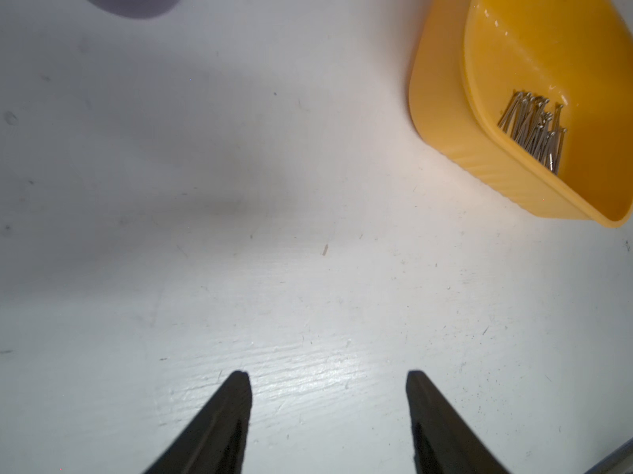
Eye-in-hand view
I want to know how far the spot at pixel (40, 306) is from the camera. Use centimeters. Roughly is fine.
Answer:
13 centimeters.
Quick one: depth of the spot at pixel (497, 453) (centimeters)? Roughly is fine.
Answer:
26 centimeters.
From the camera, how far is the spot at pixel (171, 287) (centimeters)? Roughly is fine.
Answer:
15 centimeters.
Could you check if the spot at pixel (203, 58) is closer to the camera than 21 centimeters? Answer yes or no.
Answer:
Yes.
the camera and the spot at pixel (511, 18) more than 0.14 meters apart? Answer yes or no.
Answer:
Yes.
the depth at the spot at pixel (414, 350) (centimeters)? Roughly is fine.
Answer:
22 centimeters.
